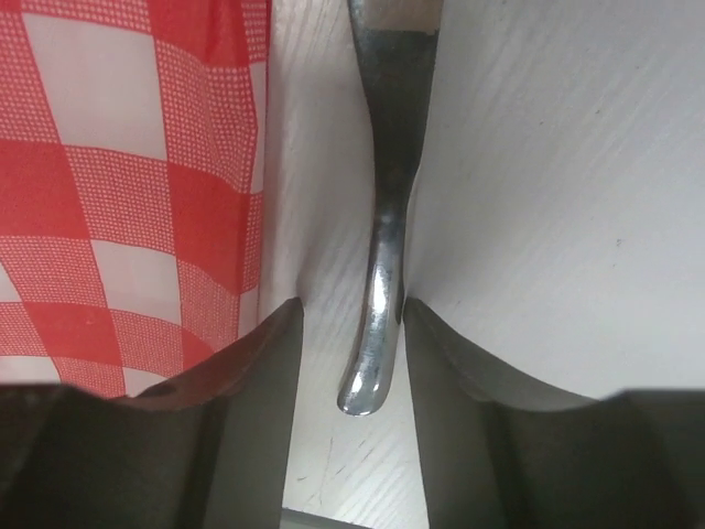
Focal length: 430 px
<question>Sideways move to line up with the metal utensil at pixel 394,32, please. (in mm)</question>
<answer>right: 11 mm</answer>
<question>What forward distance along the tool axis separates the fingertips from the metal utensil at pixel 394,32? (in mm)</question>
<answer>24 mm</answer>
